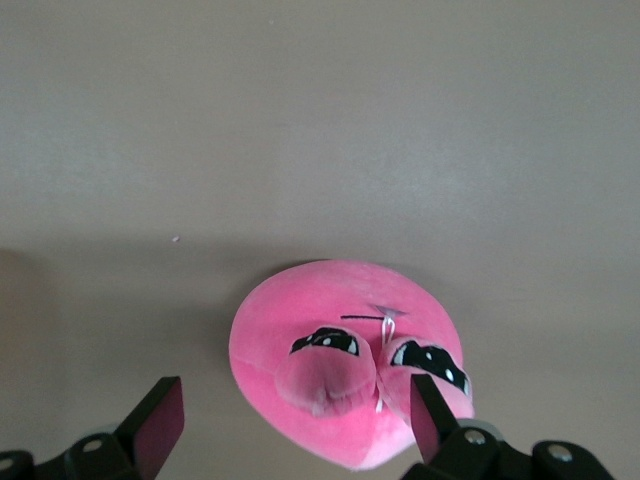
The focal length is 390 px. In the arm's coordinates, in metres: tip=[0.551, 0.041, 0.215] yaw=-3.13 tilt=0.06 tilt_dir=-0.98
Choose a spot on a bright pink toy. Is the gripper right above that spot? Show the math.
Bright pink toy: pixel (332, 337)
Going straight down, the gripper lands at: (304, 346)
Gap right in the image ≈ 0.015 m
Gap up in the image ≈ 0.002 m
Image right, in the arm's axes = (cos(yaw), sin(yaw)) = (cos(-3.13), sin(-3.13)) = (-1.000, -0.012)
Image up, in the arm's axes = (-sin(yaw), cos(yaw)) = (0.012, -1.000)
Move = gap right × image right + gap up × image up = 0.015 × (-1.000, -0.012) + 0.002 × (0.012, -1.000) = (-0.015, -0.002) m
New position = tip + move = (0.551, 0.041) + (-0.015, -0.002) = (0.536, 0.039) m
Distance to move = √((-0.015)² + (-0.002)²) = 0.015 m
Lined up (within 0.02 m)? 0.015 < 0.02, so yes
